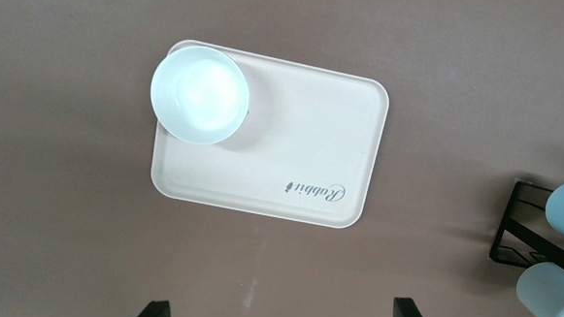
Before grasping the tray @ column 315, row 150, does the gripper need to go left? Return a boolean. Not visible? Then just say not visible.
false
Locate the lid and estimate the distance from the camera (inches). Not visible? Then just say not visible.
not visible
